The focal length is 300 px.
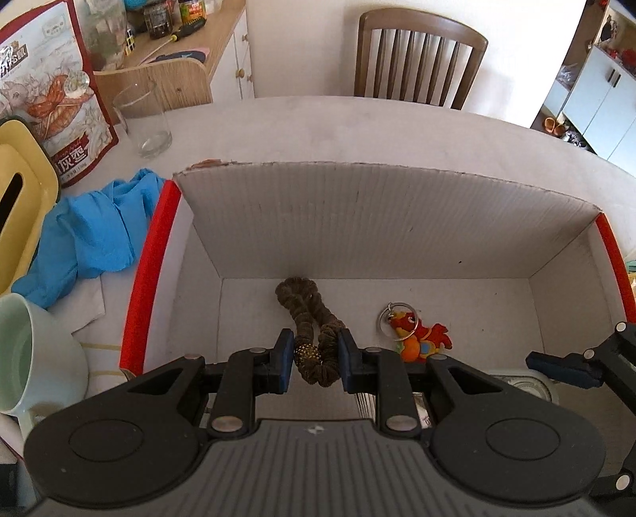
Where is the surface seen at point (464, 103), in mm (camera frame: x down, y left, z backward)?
(-678, -631, -1002)

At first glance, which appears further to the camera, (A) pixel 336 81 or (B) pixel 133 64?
(A) pixel 336 81

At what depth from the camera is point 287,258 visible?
198 mm

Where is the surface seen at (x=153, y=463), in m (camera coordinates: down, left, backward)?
(0.040, 0.032, -0.043)

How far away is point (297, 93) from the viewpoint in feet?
3.113

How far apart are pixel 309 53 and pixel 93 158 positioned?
0.822m

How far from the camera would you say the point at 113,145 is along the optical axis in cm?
30.3

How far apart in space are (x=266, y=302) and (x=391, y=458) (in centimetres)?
17.3

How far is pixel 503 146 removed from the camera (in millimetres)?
328

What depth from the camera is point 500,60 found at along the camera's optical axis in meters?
0.789

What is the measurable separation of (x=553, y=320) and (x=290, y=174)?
235 mm

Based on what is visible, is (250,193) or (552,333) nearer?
(250,193)

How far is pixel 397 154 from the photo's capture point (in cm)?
29.9

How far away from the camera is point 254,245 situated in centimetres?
18.5

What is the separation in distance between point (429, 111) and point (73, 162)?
466 mm

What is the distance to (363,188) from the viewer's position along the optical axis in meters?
0.145

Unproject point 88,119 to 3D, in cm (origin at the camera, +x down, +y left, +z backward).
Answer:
(-17.1, 26.4, -24.1)

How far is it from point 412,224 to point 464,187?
1.54 inches

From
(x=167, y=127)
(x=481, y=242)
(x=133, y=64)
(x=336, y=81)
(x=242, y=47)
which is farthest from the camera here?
(x=336, y=81)

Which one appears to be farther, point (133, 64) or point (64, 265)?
point (133, 64)

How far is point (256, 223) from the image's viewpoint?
0.166 meters

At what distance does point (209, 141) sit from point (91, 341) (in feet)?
0.795

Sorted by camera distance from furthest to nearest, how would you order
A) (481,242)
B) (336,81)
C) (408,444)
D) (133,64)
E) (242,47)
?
(336,81), (242,47), (133,64), (481,242), (408,444)
